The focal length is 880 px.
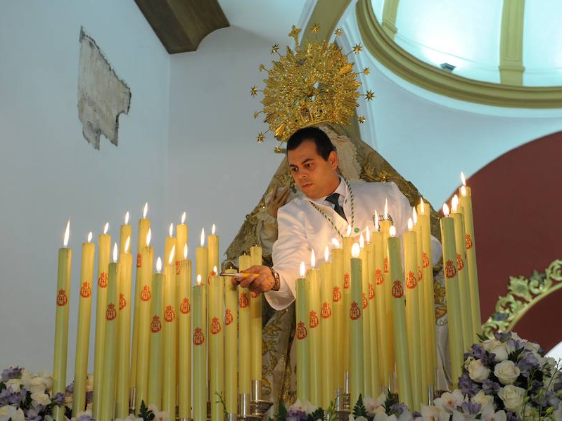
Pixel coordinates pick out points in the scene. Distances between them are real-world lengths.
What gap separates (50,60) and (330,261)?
7.59 ft

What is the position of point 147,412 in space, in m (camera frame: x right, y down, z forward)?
(-0.36, 0.54, 2.36)

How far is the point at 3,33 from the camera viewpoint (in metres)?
3.90

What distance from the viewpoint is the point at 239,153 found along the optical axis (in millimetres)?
5701

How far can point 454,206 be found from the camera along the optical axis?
2.58 meters

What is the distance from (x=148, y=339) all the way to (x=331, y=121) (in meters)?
1.45

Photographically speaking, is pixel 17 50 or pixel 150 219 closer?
pixel 17 50

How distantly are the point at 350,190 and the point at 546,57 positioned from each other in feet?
18.1

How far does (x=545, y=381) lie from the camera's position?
88.3 inches

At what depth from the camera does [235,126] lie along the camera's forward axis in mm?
5764

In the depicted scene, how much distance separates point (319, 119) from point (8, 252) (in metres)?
1.44

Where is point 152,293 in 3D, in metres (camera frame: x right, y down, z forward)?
(-0.36, 0.23, 2.48)

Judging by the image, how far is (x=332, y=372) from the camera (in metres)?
2.36

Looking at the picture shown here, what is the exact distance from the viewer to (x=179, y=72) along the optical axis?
6.00 m

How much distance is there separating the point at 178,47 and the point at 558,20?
407 cm

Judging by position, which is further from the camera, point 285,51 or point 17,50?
point 285,51

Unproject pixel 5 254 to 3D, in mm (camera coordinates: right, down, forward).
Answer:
(-1168, 188, 3736)

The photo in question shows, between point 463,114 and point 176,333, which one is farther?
point 463,114

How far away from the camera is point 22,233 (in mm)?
3923

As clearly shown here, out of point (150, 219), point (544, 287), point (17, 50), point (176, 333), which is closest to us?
point (176, 333)

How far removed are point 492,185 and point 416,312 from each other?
584 cm

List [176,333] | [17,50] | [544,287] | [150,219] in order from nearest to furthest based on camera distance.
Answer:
[176,333], [17,50], [150,219], [544,287]

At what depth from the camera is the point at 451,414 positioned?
215cm
